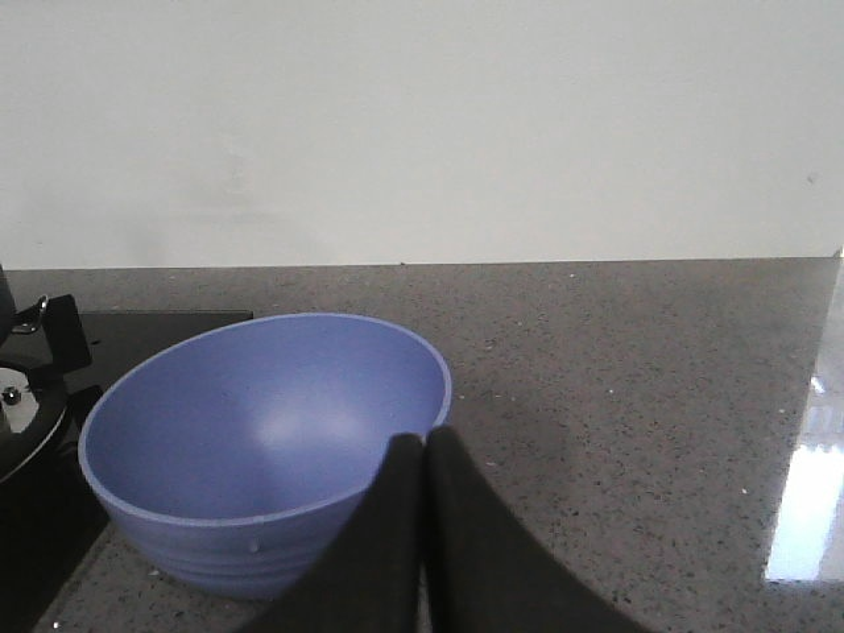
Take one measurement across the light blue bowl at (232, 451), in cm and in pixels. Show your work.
Real span ≈ 14.5 cm
Edge pixels: (140, 551), (359, 316)
Span in the image = √((359 − 140)² + (551 − 316)²) = 321 px
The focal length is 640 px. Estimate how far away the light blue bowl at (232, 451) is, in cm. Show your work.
Depth = focal length × real span ÷ span in the image = 640 × 14.5 ÷ 321 = 28.9 cm
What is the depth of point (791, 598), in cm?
25.4
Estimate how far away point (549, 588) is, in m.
0.068
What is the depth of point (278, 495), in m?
0.311
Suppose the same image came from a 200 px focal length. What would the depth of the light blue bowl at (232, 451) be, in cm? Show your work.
Depth = focal length × real span ÷ span in the image = 200 × 14.5 ÷ 321 = 9.0 cm
